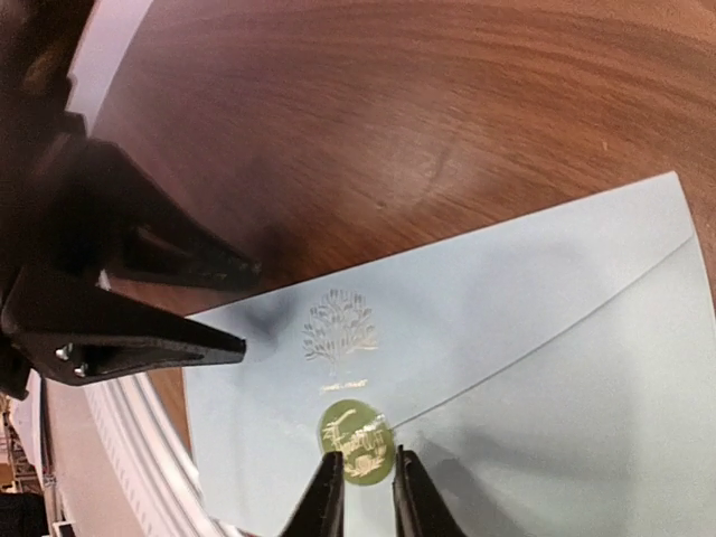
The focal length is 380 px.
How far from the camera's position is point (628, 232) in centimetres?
8.1

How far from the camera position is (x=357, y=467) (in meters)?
0.114

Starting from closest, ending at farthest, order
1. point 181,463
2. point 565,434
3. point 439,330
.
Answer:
point 565,434
point 439,330
point 181,463

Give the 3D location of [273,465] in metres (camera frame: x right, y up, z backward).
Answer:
(-0.037, -0.083, -0.139)

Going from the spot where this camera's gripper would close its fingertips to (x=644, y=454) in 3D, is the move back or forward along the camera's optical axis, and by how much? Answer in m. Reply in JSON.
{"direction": "back", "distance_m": 0.022}

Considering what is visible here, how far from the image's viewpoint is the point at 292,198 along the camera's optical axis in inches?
5.96

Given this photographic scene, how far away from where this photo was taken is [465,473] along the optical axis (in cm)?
9.7

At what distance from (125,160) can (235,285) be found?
6.5 cm

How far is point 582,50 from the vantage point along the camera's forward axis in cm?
9.0

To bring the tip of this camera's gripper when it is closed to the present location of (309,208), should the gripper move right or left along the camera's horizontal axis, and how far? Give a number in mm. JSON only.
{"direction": "left", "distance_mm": 23}

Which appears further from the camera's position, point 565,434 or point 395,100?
point 395,100

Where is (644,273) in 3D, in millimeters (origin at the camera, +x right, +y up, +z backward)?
(71, -2, -78)

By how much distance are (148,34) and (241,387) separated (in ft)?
1.444

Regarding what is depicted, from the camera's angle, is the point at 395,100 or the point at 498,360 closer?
the point at 498,360

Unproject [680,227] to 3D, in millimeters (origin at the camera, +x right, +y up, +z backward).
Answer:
(81, 10, -73)

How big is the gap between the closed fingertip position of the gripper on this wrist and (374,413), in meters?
0.026

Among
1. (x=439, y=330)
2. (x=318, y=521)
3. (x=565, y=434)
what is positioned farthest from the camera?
(x=439, y=330)

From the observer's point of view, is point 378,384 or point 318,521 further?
point 378,384

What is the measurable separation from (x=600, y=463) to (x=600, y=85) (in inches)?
4.14

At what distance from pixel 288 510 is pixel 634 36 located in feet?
0.697

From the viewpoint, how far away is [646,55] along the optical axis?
79mm

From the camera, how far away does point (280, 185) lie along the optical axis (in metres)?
0.157

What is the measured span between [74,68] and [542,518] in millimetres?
660

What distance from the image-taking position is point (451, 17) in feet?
0.387

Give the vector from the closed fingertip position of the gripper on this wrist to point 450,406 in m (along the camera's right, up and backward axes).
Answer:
(0.024, 0.014, -0.011)

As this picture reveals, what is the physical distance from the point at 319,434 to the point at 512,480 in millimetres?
70

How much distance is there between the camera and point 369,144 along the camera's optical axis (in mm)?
132
